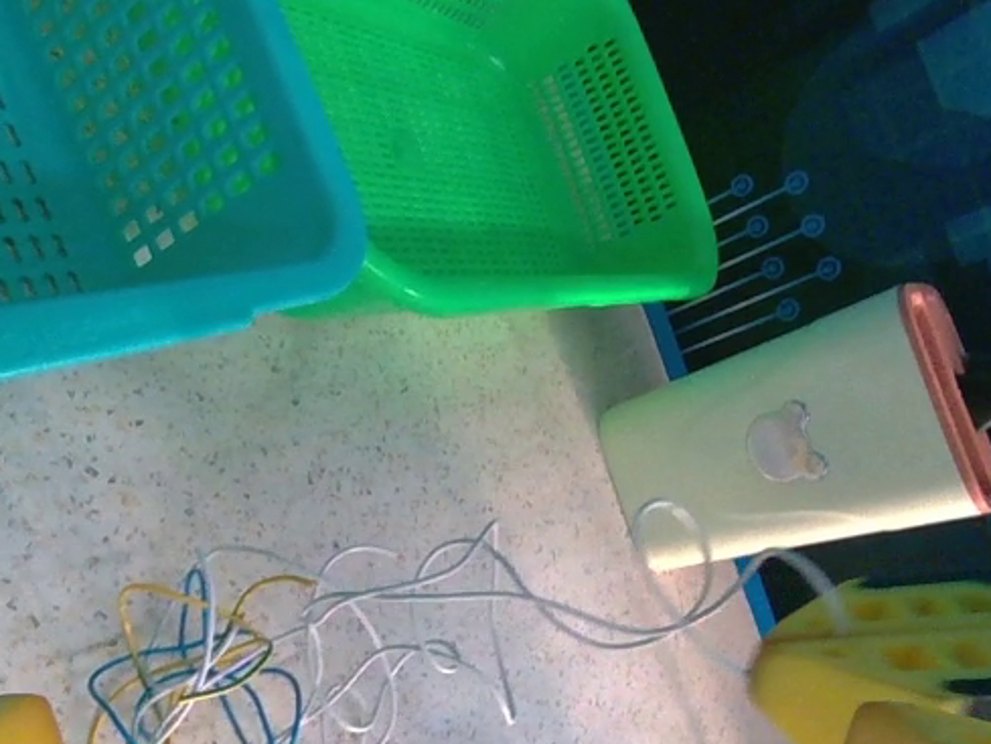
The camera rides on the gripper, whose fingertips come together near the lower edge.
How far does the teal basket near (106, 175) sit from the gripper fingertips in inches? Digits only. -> 11.0
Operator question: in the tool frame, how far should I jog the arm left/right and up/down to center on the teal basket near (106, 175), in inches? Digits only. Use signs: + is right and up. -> (-5.2, 1.2)
